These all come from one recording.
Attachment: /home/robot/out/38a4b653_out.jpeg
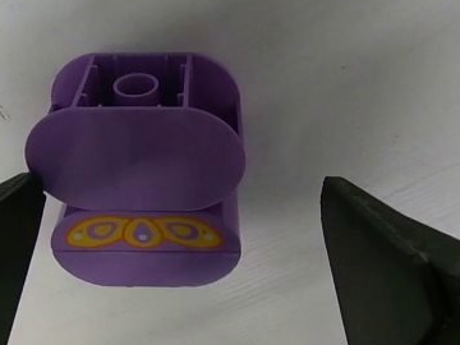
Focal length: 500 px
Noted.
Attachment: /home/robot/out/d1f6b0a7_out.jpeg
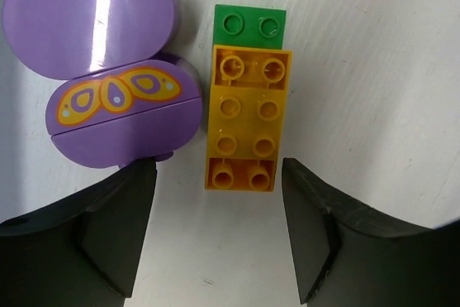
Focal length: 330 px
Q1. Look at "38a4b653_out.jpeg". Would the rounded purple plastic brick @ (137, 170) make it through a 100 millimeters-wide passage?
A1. Yes

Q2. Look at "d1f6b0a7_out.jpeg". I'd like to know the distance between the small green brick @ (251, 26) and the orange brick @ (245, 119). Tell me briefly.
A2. The small green brick @ (251, 26) and the orange brick @ (245, 119) sit about 42 millimeters from each other.

